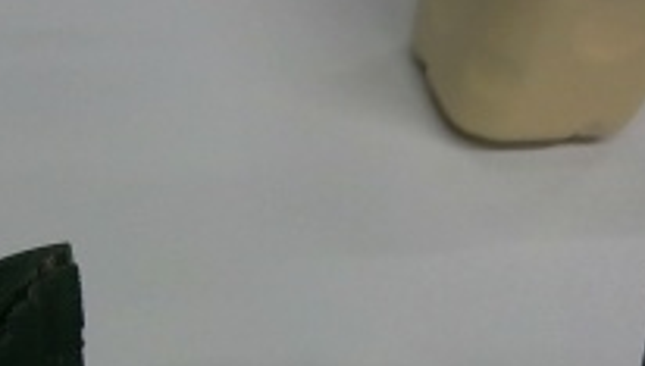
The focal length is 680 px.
The depth of the surface at column 101, row 248 is two hundred twenty-two millimetres.
The surface at column 430, row 236 sits two hundred forty-four millimetres from the camera.
The direct distance between the surface at column 430, row 236 and the surface at column 29, row 176 works out to one hundred forty-four millimetres.
The 3D distance between the surface at column 198, row 145 and the surface at column 587, row 98 comes to one hundred forty-eight millimetres.
By my estimate, the surface at column 198, row 145 is two hundred sixty-one millimetres from the camera.
The surface at column 277, row 189 is at a depth of two hundred fifty millimetres.
From the surface at column 277, row 189 to the surface at column 405, row 339 it is seventy-four millimetres.
